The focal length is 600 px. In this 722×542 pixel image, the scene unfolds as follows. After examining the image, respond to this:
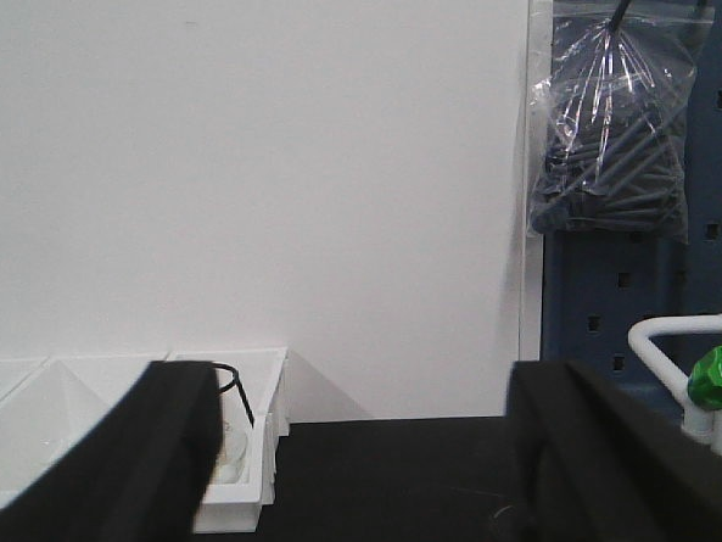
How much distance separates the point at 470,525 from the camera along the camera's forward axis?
2.098 feet

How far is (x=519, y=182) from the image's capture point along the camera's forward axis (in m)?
0.753

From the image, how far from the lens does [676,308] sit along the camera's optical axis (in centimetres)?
76.6

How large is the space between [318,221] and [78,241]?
307mm

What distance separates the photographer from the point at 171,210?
0.762 meters

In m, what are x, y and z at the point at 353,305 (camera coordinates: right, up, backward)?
(-0.009, -0.045, -0.797)

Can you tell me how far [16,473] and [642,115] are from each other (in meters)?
0.809

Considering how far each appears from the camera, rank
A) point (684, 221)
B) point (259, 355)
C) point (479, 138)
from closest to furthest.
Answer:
1. point (684, 221)
2. point (479, 138)
3. point (259, 355)

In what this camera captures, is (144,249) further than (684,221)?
Yes

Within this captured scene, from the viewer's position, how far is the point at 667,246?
74.3 centimetres

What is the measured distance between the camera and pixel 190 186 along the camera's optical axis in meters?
0.753

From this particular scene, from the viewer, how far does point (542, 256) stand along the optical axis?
762 mm

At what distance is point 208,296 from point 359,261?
0.204m

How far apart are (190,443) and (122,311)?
763 millimetres

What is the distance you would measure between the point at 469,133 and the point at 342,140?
157mm

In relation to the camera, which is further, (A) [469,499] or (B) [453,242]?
(B) [453,242]

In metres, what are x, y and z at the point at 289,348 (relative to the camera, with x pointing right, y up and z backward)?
(-0.096, -0.105, -0.815)

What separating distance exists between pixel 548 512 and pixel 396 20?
69.7 cm

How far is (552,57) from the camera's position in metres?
0.688

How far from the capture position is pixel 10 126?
73.3 centimetres

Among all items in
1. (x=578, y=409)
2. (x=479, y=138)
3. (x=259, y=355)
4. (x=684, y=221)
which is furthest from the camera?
(x=259, y=355)

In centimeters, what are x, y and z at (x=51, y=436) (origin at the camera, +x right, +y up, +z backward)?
(-39.0, -20.8, -77.7)

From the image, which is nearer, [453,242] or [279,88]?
[279,88]
